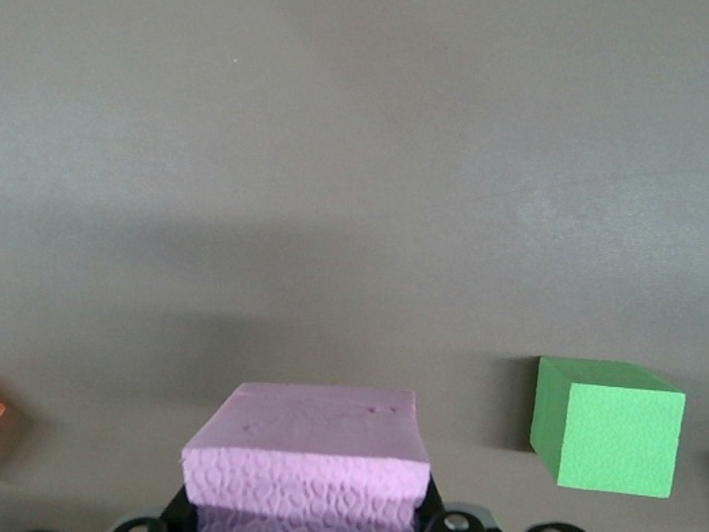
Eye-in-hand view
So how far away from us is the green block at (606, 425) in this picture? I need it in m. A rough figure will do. 0.29 m.
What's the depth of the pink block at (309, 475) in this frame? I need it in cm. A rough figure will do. 12 cm.
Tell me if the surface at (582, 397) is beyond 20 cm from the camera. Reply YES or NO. YES.
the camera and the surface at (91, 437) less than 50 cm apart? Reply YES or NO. YES.
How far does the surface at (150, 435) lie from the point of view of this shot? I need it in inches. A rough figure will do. 15 in.
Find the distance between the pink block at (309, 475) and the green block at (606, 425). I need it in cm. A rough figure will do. 23 cm.
